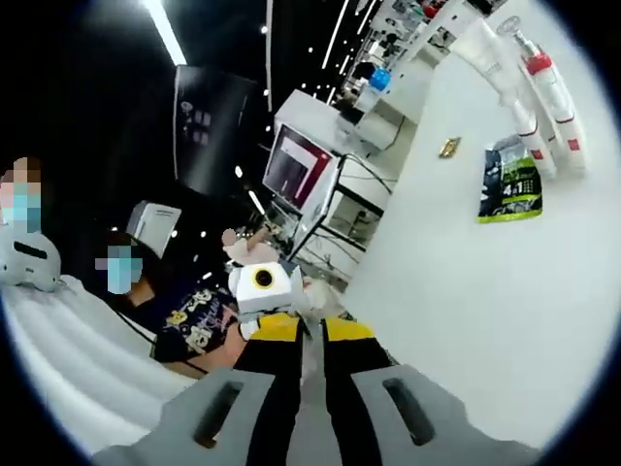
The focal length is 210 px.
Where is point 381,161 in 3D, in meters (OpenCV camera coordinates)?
(1.301, -1.277, 3.555)

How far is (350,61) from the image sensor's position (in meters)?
3.886

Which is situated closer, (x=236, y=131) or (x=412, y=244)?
(x=412, y=244)

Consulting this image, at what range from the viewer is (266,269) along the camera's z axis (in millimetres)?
263

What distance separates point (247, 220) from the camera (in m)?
4.605

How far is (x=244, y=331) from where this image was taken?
18.5 cm

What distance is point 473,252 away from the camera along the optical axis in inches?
8.58

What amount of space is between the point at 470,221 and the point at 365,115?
11.441ft

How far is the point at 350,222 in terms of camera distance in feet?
8.395

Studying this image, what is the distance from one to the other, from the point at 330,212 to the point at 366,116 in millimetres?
2301

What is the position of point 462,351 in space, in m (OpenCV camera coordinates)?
(0.169, 0.138, 0.154)

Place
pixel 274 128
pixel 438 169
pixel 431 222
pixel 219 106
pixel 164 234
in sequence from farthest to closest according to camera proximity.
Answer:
1. pixel 274 128
2. pixel 164 234
3. pixel 219 106
4. pixel 438 169
5. pixel 431 222

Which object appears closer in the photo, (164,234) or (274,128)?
(164,234)

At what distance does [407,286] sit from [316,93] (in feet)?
17.700

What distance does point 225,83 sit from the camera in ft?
1.603

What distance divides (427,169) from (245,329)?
0.516 meters

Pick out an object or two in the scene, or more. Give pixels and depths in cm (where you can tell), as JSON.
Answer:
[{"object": "small gold packet", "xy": [448, 148], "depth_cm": 38.2}, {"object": "green sachet", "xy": [511, 189]}, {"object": "monitor", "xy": [296, 165], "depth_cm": 75.4}]

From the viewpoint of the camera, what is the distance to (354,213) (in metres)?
2.442
